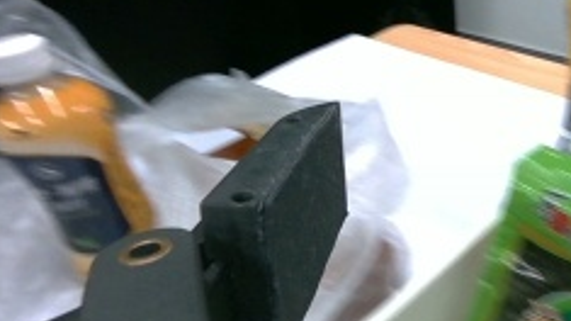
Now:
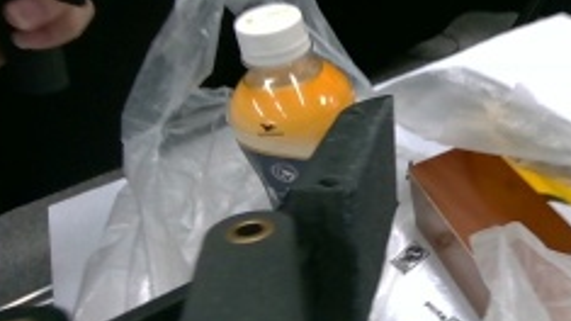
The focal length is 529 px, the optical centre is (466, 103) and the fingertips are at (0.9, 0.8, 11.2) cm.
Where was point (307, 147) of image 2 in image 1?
[68, 146]
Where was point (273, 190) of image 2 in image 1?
[38, 191]
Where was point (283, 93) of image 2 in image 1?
[32, 104]
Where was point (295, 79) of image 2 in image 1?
[43, 92]
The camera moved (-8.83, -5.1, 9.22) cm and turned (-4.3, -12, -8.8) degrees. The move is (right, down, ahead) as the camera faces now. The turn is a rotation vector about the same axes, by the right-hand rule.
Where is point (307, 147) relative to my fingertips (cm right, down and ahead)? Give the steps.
Match in image 1: (68, 146)
Lens distortion: small
Without the rotation = (68, 146) rotated by (4.3, 12, 8.8) degrees = (221, 57)
Disparity in y = 57 - 147 = -90 px
Pixels from centre = 57 - 103 = -46 px
Depth = (focal length * move down - pixels from centre * move ahead) / disparity = (529 * (-5.1) - (-46) * 9.22) / (-90) = (-2697.9 - (-424.12)) / (-90) = -2273.78 / (-90) = 25.3 cm
Right of the camera = (x - centre x) * depth / focal length = (307 - 466) * 25.3 / 529 = -7.6 cm
Down from the camera = (y - centre y) * depth / focal length = (147 - 103) * 25.3 / 529 = 2.1 cm
From the fingertips = (right, down, depth) - fingertips = (-7.6, 2.1, 25.3) - (0.9, 0.8, 11.2) = (-8.5, 1.3, 14.1) cm
If I closed now, would that point be between the fingertips? no
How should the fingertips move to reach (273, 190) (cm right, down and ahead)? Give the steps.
Match in image 1: (38, 191)
Lens distortion: small
Without the rotation = (38, 191) rotated by (4.3, 12, 8.8) degrees = (194, 92)
Disparity in y = 92 - 190 = -98 px
Pixels from centre = 92 - 103 = -11 px
Depth = (focal length * move down - pixels from centre * move ahead) / disparity = (529 * (-5.1) - (-11) * 9.22) / (-98) = (-2697.9 - (-101.42)) / (-98) = -2596.48 / (-98) = 26.5 cm
Right of the camera = (x - centre x) * depth / focal length = (273 - 466) * 26.5 / 529 = -9.7 cm
Down from the camera = (y - centre y) * depth / focal length = (190 - 103) * 26.5 / 529 = 4.4 cm
From the fingertips = (right, down, depth) - fingertips = (-9.7, 4.4, 26.5) - (0.9, 0.8, 11.2) = (-10.6, 3.6, 15.3) cm
If I closed now, would that point be between the fingertips? no
